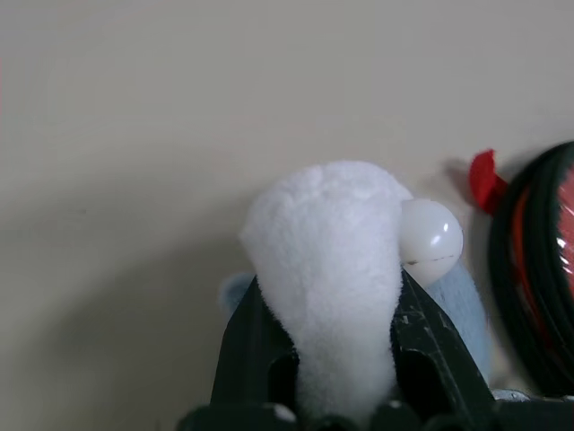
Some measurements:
- viewer distance to the spot at pixel (319, 293): 6.2 centimetres
- front-most of the spot at pixel (391, 241), the spot at pixel (523, 223): The spot at pixel (391, 241)
- distance between the spot at pixel (319, 293) and the spot at pixel (391, 241): 2.0 centimetres
